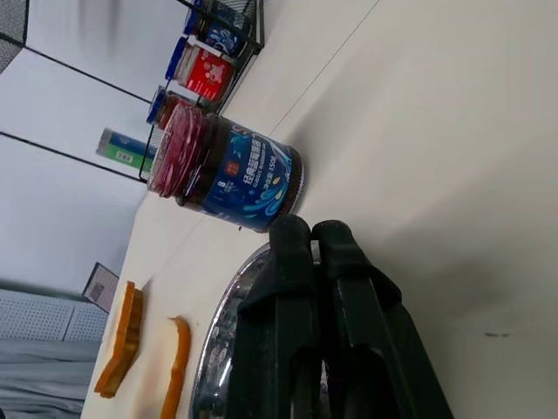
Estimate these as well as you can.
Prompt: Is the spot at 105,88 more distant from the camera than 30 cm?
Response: Yep.

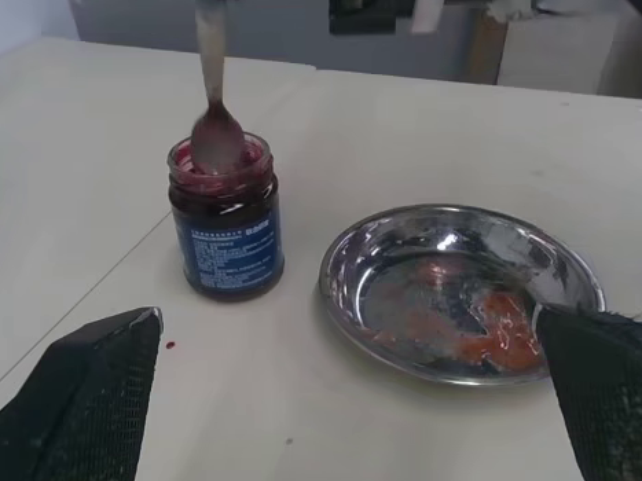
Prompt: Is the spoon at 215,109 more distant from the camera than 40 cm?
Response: Nope.

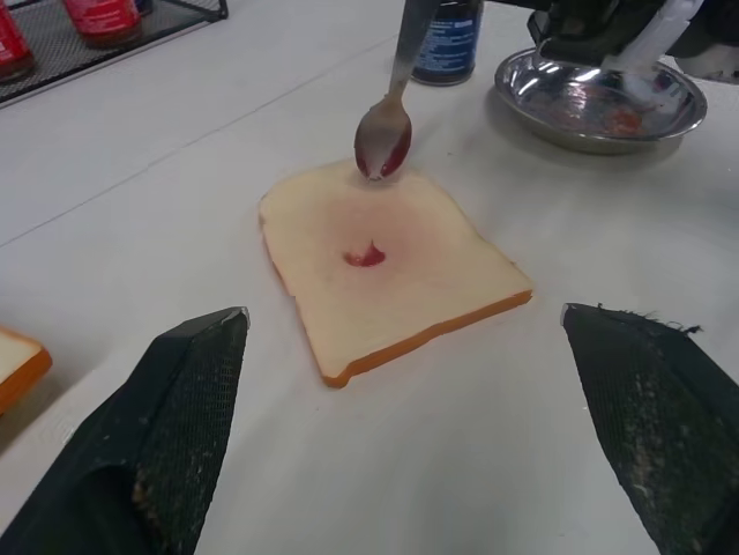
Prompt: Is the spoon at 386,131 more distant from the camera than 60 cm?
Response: Nope.

